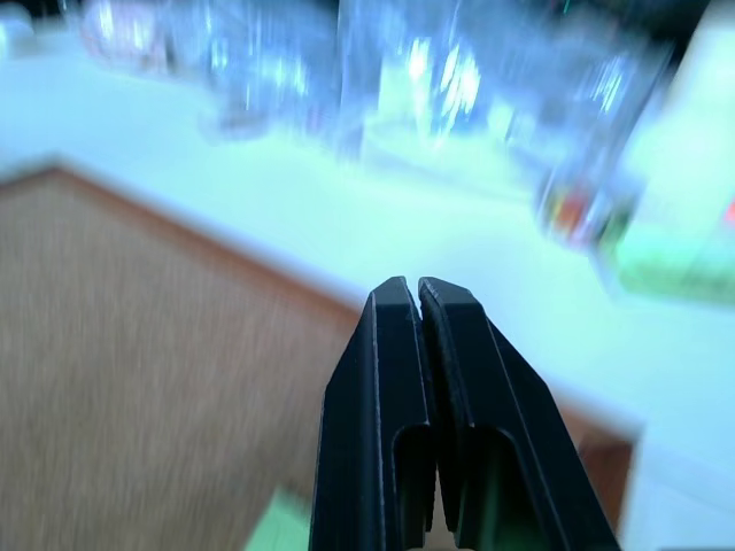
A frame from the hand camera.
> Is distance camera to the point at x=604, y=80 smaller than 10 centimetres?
No.
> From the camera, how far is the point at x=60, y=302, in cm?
It's 22.8 centimetres away.
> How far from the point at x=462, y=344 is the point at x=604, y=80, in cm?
34.8 centimetres
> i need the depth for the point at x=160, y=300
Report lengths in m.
0.235 metres, roughly.
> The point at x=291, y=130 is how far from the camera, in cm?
Maybe 45.4 centimetres.
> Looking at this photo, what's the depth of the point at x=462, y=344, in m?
0.070 metres or so.
